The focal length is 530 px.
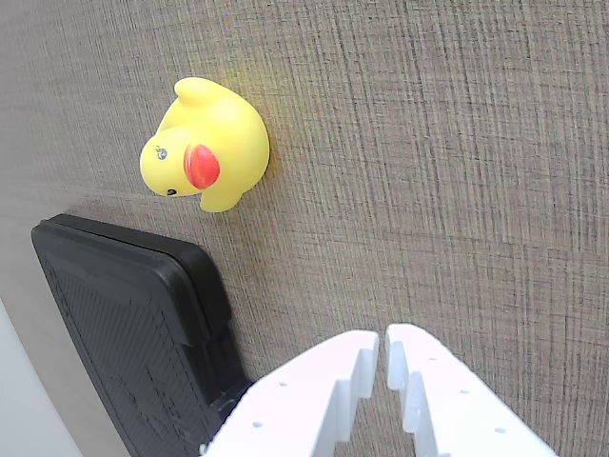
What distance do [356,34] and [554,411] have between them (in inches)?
4.29

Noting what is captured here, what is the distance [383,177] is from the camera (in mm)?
123

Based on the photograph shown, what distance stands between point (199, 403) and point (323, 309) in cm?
6.6

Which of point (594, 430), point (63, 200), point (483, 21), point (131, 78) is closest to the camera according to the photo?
point (483, 21)

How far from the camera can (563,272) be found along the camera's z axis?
106mm

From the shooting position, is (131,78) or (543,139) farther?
(131,78)

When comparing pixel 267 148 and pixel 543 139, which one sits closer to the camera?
pixel 543 139

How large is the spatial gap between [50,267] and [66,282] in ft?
0.054

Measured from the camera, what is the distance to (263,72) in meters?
0.129

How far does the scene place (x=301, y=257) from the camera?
0.151 m

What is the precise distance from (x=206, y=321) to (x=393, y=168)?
87mm

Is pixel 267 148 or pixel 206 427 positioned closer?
pixel 267 148

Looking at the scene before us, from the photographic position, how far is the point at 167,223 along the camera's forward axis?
17.9 cm

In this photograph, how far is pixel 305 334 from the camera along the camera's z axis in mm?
165

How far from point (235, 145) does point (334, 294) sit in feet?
0.169

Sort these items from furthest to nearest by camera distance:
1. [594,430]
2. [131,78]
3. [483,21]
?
1. [131,78]
2. [594,430]
3. [483,21]

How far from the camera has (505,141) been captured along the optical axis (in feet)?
0.332

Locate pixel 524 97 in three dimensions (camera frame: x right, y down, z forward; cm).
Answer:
(3.6, -2.5, 9.4)

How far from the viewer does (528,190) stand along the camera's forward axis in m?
0.103

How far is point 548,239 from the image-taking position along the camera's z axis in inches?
4.13

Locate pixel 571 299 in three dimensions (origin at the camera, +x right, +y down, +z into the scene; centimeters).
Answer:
(5.2, 1.7, 10.8)

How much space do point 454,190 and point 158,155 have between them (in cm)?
7.4

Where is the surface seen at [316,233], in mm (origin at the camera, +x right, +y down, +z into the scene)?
(-7, 2, 143)
